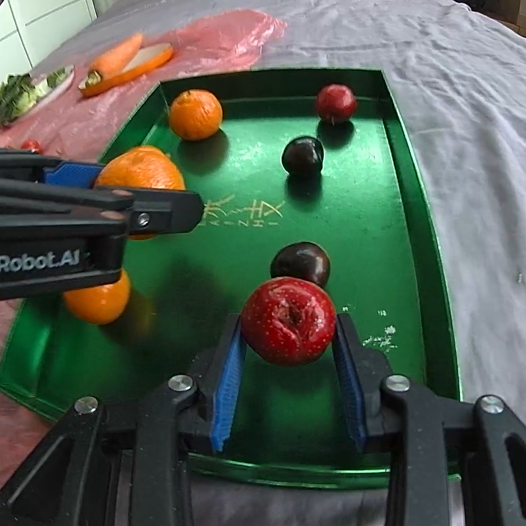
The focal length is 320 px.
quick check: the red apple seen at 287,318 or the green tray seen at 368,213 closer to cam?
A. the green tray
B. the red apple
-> B
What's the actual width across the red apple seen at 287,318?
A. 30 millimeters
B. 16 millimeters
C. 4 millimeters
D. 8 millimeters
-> A
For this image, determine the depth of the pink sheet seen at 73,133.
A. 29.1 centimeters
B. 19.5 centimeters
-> A
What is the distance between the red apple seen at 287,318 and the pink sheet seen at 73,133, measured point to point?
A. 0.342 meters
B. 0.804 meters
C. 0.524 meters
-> A
